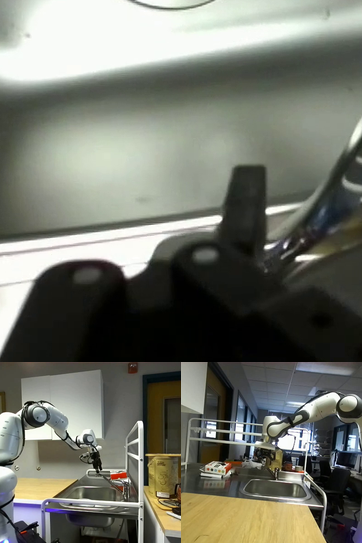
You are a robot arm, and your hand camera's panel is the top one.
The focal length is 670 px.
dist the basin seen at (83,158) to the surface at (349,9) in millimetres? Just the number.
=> 215
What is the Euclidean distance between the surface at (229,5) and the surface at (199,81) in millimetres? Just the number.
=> 61
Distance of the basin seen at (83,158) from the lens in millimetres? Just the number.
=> 459
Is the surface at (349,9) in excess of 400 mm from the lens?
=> yes
